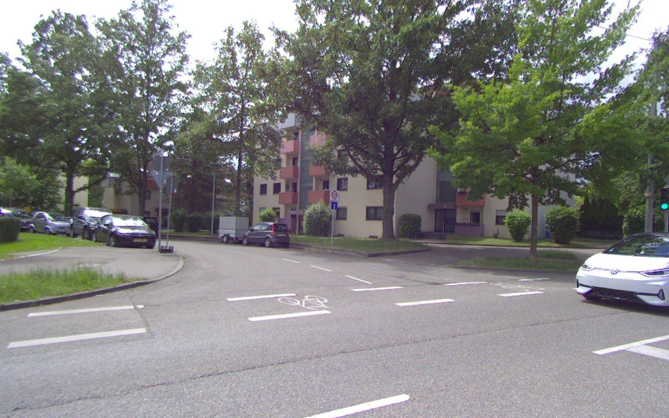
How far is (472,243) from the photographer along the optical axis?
2778 centimetres

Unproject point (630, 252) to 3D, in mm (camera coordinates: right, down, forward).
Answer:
(6551, 931, 8895)

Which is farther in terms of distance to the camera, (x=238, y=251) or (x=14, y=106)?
(x=14, y=106)

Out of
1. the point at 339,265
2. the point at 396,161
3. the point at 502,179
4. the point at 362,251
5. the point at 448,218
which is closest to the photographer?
the point at 339,265

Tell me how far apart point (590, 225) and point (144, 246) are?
41.0 metres

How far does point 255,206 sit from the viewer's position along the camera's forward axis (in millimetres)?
47723

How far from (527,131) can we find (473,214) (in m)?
25.6

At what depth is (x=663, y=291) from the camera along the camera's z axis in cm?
790

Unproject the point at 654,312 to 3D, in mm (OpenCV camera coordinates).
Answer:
(5948, 1864, 7445)

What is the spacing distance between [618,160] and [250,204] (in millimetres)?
44547

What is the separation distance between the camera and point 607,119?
1277 cm

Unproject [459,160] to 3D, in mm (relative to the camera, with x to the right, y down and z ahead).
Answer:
(4713, -1731, 14967)

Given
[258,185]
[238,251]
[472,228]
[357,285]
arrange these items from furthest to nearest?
1. [258,185]
2. [472,228]
3. [238,251]
4. [357,285]

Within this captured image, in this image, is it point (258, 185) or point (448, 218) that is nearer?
point (448, 218)

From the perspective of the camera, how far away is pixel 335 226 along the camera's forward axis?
3822cm

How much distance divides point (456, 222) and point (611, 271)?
2735 centimetres

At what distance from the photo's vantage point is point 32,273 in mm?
7897

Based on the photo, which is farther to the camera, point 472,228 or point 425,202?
point 425,202

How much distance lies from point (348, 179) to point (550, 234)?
1719cm

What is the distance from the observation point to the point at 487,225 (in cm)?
3439

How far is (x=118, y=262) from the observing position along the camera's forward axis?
37.6 ft

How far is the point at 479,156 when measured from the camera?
15432mm

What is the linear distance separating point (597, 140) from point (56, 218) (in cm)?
2902
